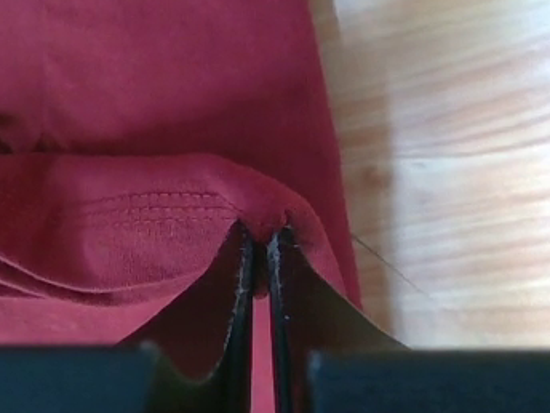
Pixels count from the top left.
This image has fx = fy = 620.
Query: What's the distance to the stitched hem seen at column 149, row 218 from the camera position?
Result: I'd say 179 mm.
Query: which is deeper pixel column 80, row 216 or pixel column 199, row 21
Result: That's pixel column 80, row 216.
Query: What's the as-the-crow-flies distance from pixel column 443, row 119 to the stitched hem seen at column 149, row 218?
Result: About 87 mm apart.
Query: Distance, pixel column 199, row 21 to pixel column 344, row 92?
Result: roughly 43 mm
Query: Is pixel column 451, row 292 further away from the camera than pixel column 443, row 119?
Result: Yes
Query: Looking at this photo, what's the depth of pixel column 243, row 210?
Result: Roughly 153 mm from the viewpoint.
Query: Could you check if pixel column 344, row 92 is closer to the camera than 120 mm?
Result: No
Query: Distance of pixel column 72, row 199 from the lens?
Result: Maybe 189 mm.
